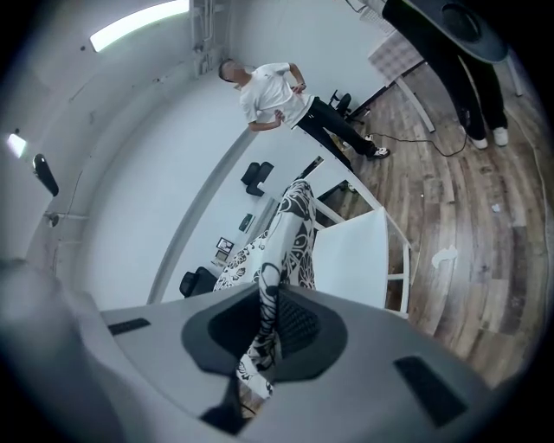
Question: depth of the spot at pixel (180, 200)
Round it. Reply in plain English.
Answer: The depth of the spot at pixel (180, 200) is 1.27 m.

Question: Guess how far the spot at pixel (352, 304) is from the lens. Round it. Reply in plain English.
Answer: Relative to the camera, the spot at pixel (352, 304) sits at a depth of 0.06 m.

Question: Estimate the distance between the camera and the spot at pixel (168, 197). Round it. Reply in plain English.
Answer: The distance from the camera to the spot at pixel (168, 197) comes out to 1.21 m.

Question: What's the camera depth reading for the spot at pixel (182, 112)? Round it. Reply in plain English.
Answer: The camera depth at the spot at pixel (182, 112) is 1.35 m.

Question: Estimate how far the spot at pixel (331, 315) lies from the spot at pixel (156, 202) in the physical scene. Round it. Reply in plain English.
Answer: The segment joining the spot at pixel (156, 202) and the spot at pixel (331, 315) has a length of 1.74 m.

